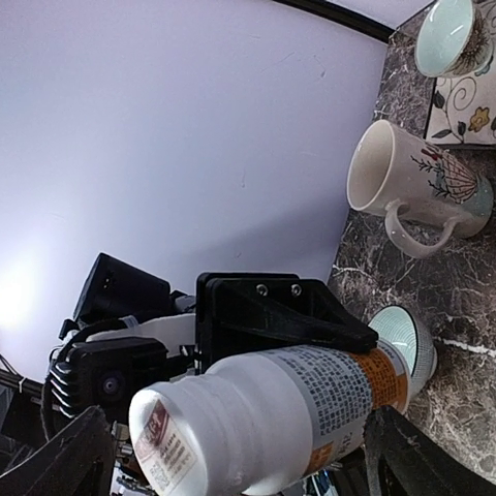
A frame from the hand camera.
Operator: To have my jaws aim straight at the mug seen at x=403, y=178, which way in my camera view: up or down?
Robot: Up.
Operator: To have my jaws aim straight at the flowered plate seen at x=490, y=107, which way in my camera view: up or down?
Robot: Up.
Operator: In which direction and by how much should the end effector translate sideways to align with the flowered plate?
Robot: Right by 27.7 cm.
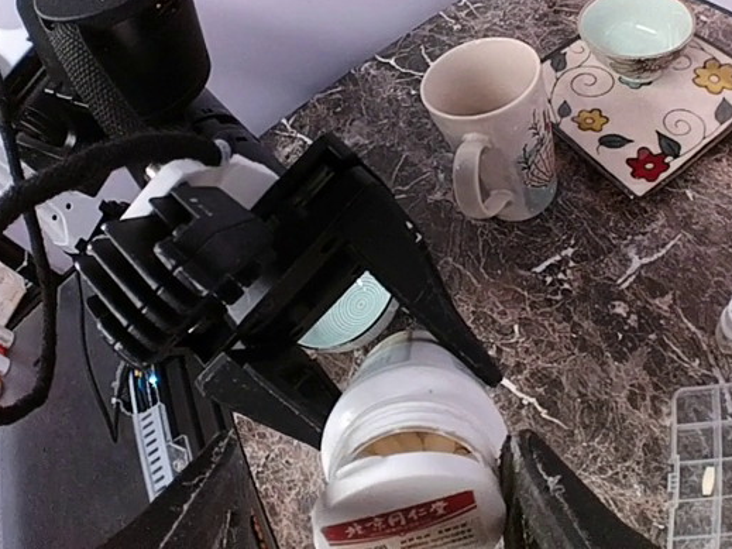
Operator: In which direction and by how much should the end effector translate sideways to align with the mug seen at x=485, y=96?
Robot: Right by 8.9 cm.
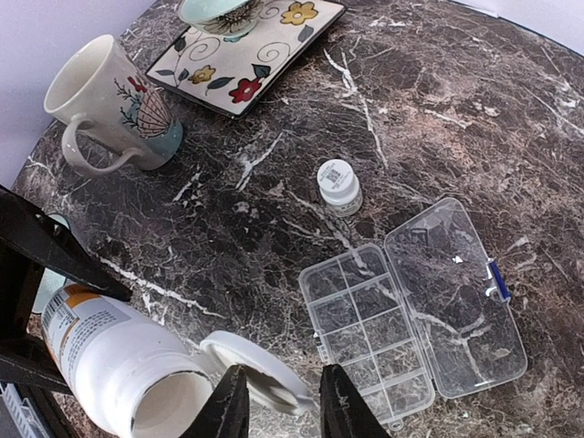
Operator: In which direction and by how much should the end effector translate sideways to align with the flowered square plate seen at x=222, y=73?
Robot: Left by 7.5 cm.
